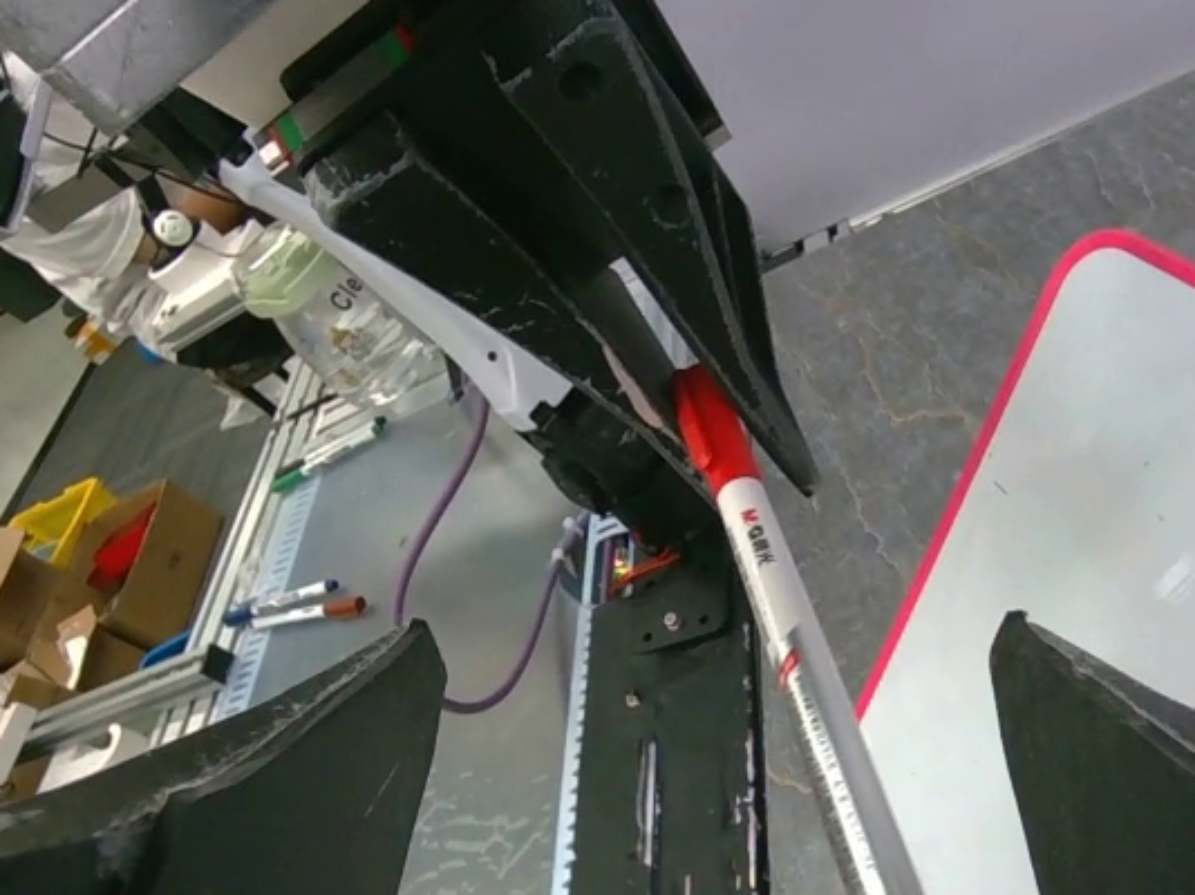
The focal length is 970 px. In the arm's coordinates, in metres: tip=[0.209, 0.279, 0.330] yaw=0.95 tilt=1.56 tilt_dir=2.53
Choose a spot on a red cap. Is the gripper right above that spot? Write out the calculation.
Red cap: pixel (708, 419)
Where the gripper would land: (780, 705)
Gap right in the image ≈ -0.015 m
Gap up in the image ≈ 0.072 m
Image right, in the arm's axes = (cos(yaw), sin(yaw)) = (cos(0.95), sin(0.95)) = (0.582, 0.813)
Image up, in the arm's axes = (-sin(yaw), cos(yaw)) = (-0.813, 0.582)
Move = gap right × image right + gap up × image up = -0.015 × (0.582, 0.813) + 0.072 × (-0.813, 0.582) = (-0.067, 0.030) m
New position = tip + move = (0.209, 0.279) + (-0.067, 0.030) = (0.142, 0.309) m
Length of the move = √((-0.067)² + 0.030²) = 0.073 m
Lined up (within 0.02 m)? 0.073 ≥ 0.02, so no
